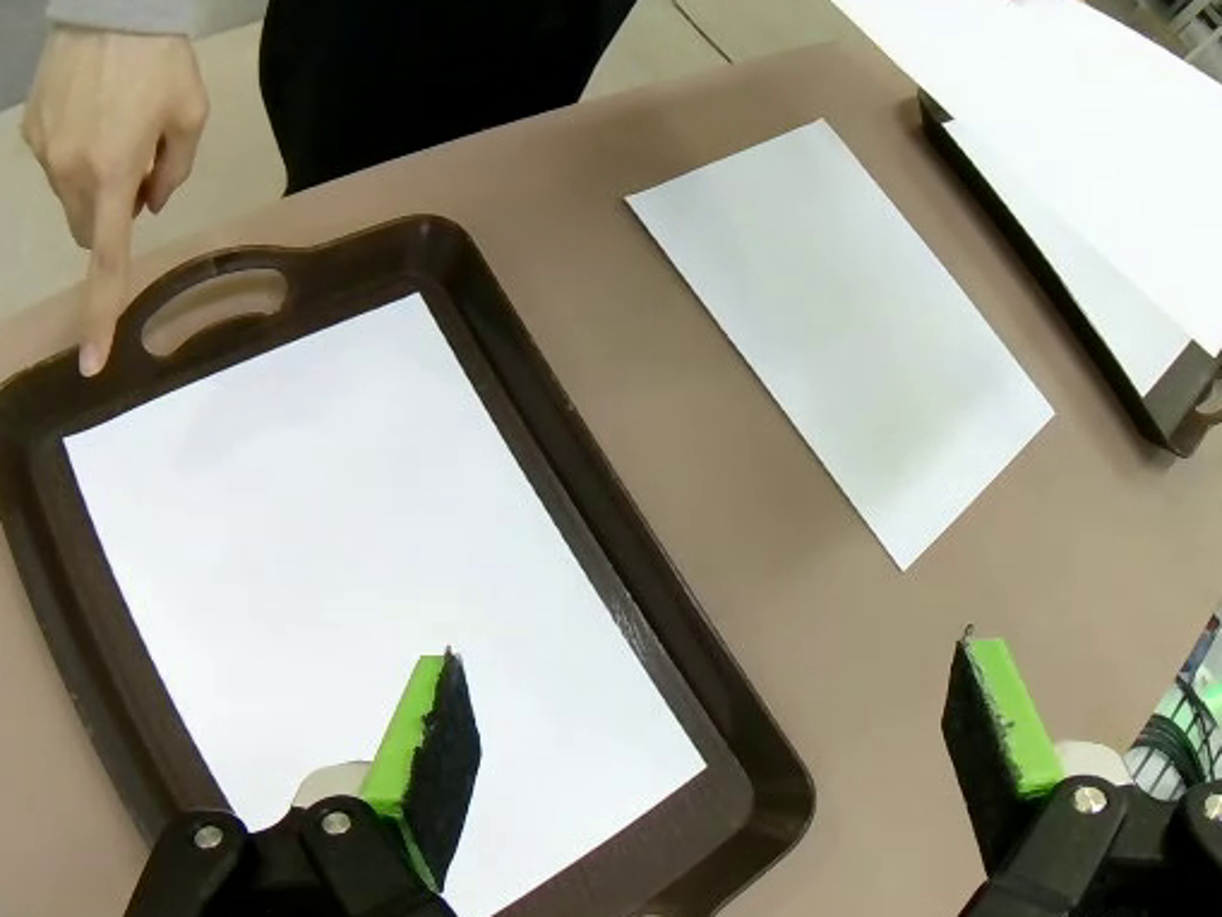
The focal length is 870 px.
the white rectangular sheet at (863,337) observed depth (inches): 23
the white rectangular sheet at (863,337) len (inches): 11
